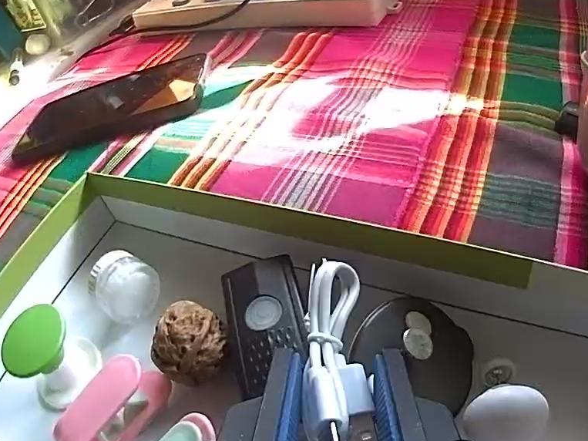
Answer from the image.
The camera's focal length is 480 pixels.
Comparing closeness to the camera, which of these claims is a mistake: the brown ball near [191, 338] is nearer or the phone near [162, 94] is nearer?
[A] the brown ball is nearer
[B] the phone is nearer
[B]
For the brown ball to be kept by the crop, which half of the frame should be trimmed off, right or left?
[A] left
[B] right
[B]
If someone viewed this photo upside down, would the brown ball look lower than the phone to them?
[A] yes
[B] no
[B]
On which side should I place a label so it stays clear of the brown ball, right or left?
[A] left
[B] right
[B]
